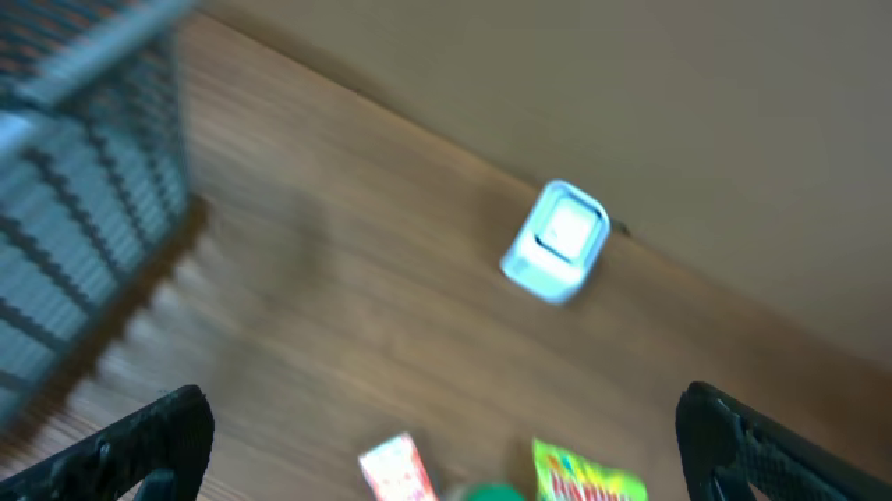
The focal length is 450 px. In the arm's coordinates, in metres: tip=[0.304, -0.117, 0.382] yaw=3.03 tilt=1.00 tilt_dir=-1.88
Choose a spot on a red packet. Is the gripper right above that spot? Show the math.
Red packet: pixel (395, 472)
Going straight down, the gripper lands at: (319, 483)
Error right in the picture ~ 0.065 m
Error up in the picture ~ 0.009 m
Picture right, in the arm's axes = (cos(yaw), sin(yaw)) = (cos(3.03), sin(3.03)) = (-0.994, 0.111)
Picture up, in the arm's axes = (-sin(yaw), cos(yaw)) = (-0.111, -0.994)
Move = error right * picture right + error up * picture up = 0.065 * (-0.994, 0.111) + 0.009 * (-0.111, -0.994) = (-0.066, -0.002) m
Target = tip + move = (0.304, -0.117) + (-0.066, -0.002) = (0.238, -0.119) m
Distance to move = sqrt((-0.066)**2 + (-0.002)**2) = 0.066 m
Lined up (within 0.02 m)? 0.066 >= 0.02, so no
